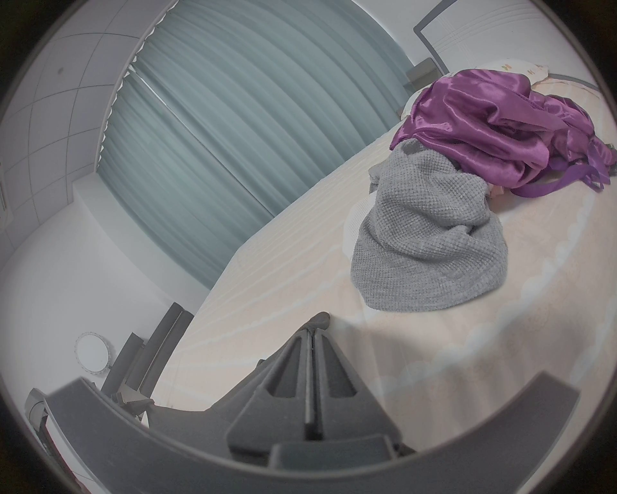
the spot at pixel (207, 188) observed depth - 4.6 feet
the spot at pixel (191, 191) observed depth - 4.7 feet
the spot at pixel (425, 297) observed depth - 0.4 feet
